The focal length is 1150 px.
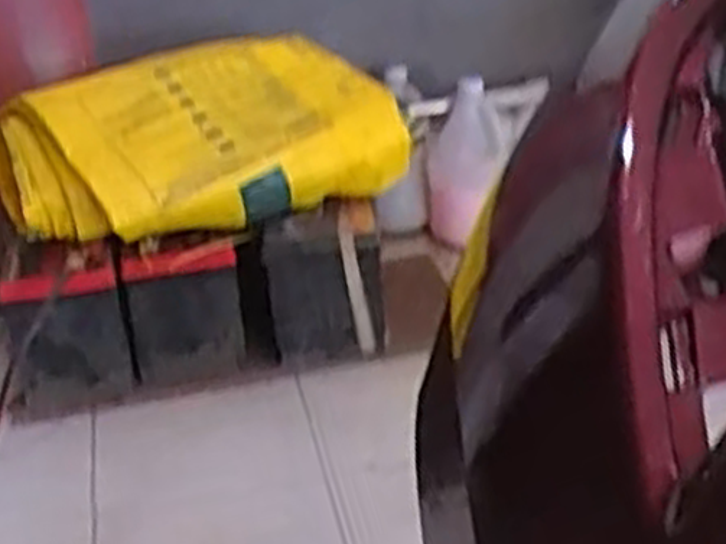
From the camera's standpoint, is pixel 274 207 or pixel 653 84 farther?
pixel 274 207

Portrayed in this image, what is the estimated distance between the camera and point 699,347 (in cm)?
40.5

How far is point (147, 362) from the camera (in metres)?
1.581

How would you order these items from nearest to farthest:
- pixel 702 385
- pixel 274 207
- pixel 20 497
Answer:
pixel 702 385 < pixel 20 497 < pixel 274 207

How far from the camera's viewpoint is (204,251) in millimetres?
1531

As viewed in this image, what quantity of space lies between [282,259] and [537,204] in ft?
2.603

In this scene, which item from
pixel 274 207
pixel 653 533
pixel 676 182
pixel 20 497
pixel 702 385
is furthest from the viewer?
pixel 274 207

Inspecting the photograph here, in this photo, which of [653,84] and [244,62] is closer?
[653,84]

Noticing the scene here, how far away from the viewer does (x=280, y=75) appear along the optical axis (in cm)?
162.0

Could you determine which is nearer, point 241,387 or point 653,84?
point 653,84

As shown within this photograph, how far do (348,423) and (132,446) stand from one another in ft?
0.956

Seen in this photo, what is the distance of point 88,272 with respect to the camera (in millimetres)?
1489

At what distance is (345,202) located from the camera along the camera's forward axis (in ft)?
5.277

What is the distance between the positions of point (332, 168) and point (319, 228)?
3.40 inches

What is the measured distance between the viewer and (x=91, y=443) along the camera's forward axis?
1.488 meters

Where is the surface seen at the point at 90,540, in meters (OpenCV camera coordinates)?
(-0.322, 0.318, 1.330)

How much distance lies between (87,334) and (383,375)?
0.415 metres

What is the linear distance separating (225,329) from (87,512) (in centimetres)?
32.4

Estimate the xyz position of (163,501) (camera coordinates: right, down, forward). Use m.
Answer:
(-0.248, 0.287, 1.413)

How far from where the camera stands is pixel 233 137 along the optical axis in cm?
151.6

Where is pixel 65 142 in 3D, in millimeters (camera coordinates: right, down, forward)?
(-387, -170, 1471)

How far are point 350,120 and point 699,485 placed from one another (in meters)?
1.257

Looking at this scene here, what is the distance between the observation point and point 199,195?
1489 mm
